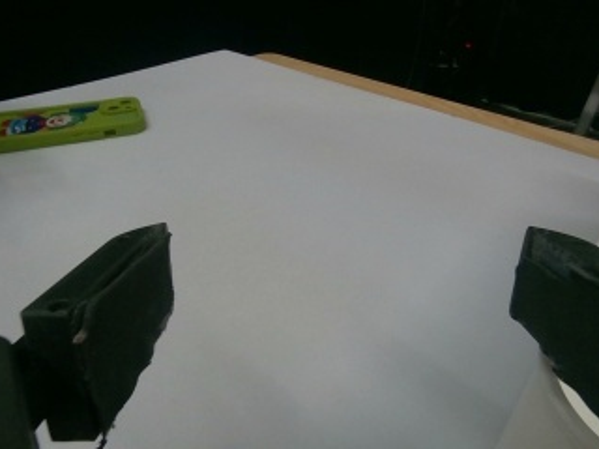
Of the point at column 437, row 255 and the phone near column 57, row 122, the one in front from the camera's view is the point at column 437, row 255.
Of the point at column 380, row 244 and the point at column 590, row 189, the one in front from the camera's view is the point at column 380, row 244.
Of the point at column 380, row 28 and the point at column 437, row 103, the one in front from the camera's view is the point at column 437, row 103.
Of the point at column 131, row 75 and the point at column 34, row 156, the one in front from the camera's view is the point at column 34, row 156.
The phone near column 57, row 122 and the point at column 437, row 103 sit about 43.9 cm from each other.
